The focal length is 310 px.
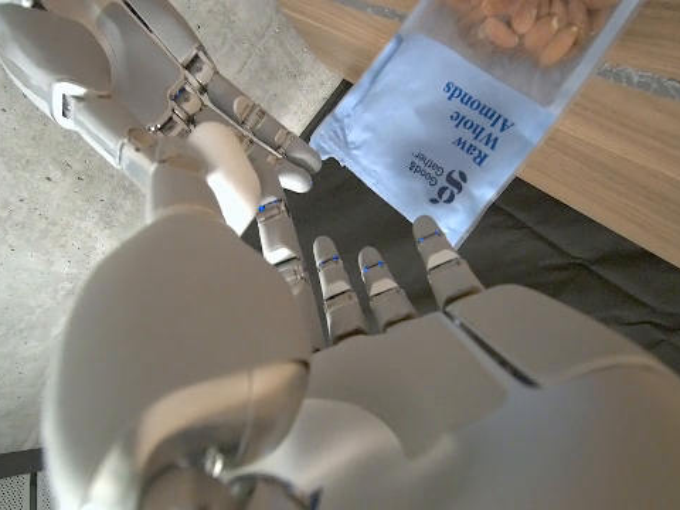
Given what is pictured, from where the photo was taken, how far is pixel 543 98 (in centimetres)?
18.2

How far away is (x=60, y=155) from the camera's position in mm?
621

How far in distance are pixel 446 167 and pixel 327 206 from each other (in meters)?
0.547

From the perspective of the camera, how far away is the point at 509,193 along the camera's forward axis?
52.8 centimetres

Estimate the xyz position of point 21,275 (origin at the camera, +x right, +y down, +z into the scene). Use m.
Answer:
(-0.778, 0.046, 0.706)

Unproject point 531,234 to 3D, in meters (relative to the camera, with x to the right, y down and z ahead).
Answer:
(0.287, -0.028, 0.502)

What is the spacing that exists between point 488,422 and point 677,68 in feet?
0.937

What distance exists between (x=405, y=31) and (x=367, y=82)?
37 mm

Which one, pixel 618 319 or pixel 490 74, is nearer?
pixel 490 74

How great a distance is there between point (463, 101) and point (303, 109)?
0.783m

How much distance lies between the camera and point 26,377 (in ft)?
2.838

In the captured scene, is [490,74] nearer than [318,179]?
Yes

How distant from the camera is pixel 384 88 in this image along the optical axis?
0.220 m

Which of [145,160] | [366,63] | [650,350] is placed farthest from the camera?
[366,63]

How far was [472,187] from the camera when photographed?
7.58 inches

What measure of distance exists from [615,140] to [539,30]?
19.8 cm

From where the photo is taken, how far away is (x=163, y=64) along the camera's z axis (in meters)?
0.194

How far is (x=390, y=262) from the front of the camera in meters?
0.618

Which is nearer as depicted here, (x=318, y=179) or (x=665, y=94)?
(x=665, y=94)

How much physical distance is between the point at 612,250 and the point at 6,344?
4.351 ft

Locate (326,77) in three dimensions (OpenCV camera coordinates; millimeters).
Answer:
(-42, -453, 886)

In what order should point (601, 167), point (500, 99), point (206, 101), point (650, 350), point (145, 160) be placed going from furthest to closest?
point (650, 350)
point (601, 167)
point (206, 101)
point (500, 99)
point (145, 160)

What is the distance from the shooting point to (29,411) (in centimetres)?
93.9
